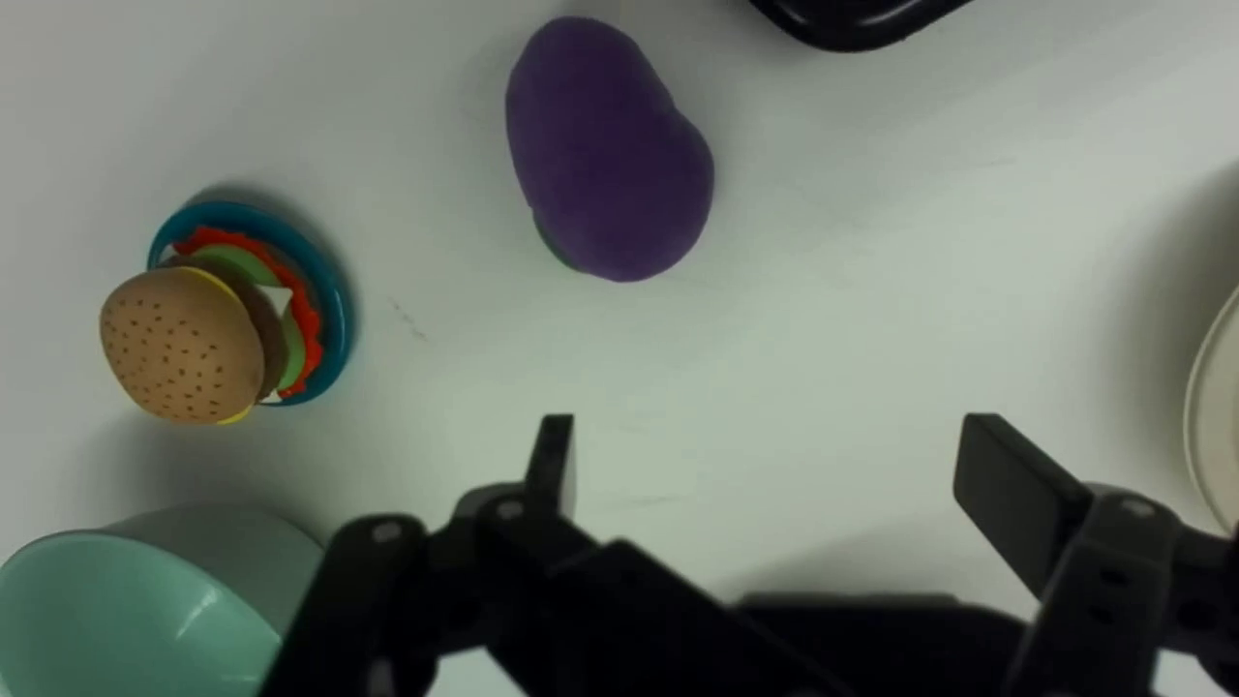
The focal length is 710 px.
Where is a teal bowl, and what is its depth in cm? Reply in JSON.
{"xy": [148, 603], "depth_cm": 37.8}
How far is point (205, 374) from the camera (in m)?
0.273
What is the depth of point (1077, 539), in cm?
10.1
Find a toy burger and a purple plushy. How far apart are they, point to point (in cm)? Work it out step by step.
Toy burger: at (226, 325), depth ≈ 27.3 cm
Purple plushy: at (613, 161), depth ≈ 22.2 cm
Difference in the image plane ≈ 15.7 cm
Depth difference = 27.3 - 22.2 = 5.1 cm
Total distance = √(difference in the image plane² + depth difference²) = √(15.7² + 5.1²) = 16.5 cm
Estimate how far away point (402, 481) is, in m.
0.356
